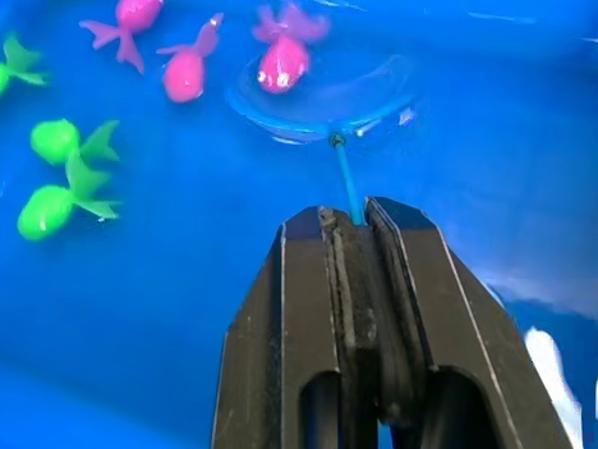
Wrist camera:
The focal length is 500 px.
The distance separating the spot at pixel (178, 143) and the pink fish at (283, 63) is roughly 0.05 m.
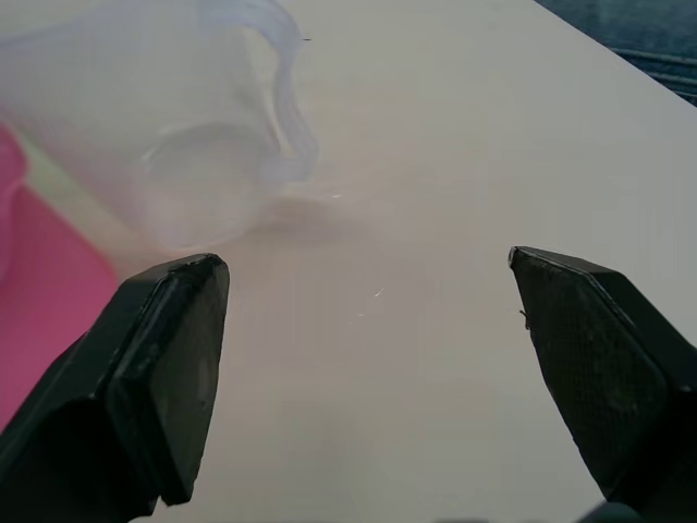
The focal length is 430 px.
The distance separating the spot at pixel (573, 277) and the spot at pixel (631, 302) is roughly 0.01 m.
